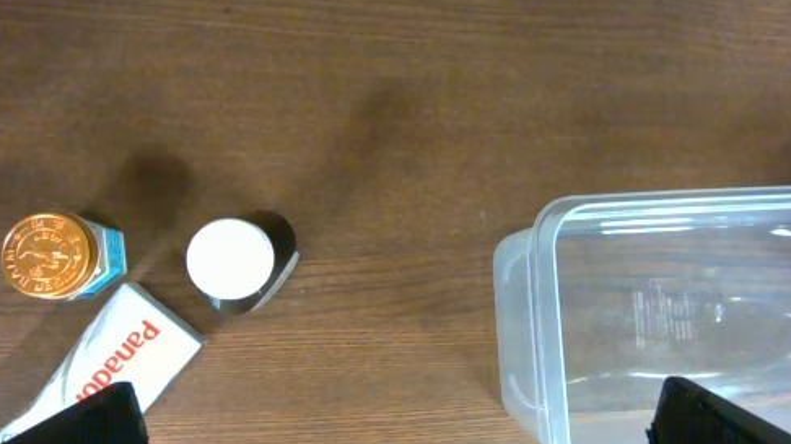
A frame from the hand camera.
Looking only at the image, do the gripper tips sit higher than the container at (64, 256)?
no
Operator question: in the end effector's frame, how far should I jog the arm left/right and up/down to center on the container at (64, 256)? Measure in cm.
left 15.4 / down 4.7
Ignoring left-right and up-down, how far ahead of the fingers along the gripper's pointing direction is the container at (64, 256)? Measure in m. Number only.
0.136
